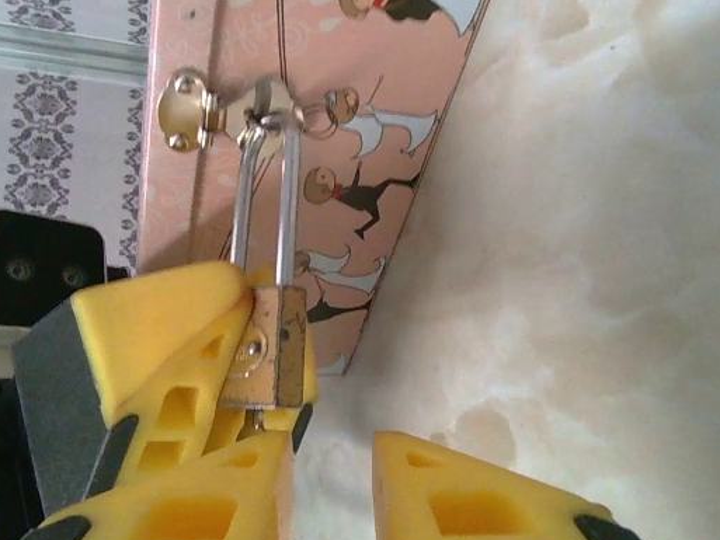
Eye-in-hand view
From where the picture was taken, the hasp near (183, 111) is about 138 millimeters away.
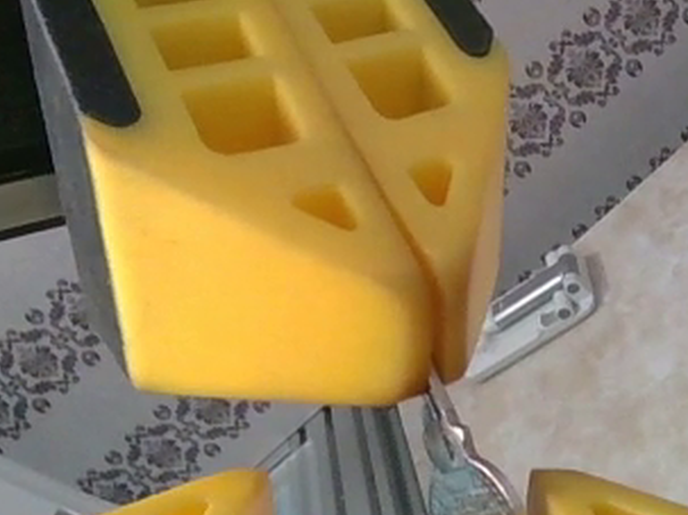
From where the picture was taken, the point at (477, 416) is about 614 millimeters away.
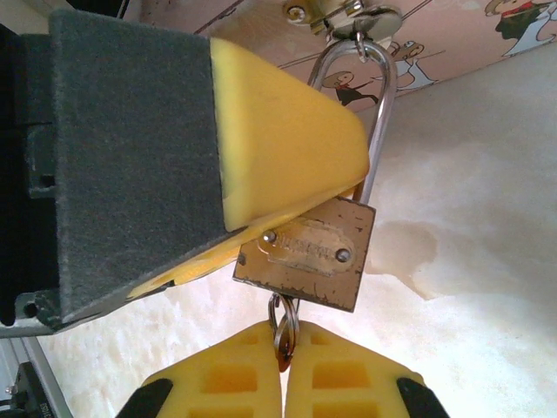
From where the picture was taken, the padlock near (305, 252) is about 79 millimeters away.
